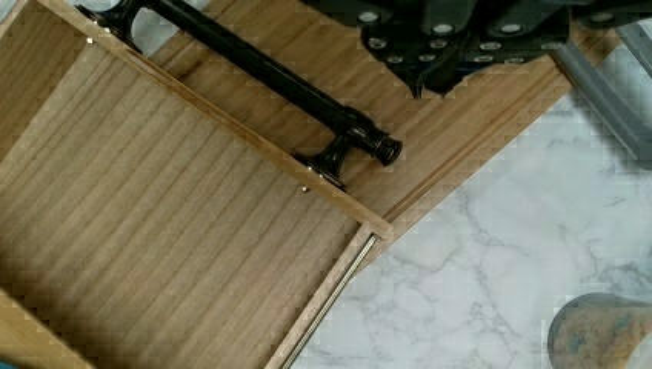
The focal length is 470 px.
> Need depth of the spot at (x=137, y=282) from the camera. (in inches) Digits only.
17.5
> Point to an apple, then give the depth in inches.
No apple visible.
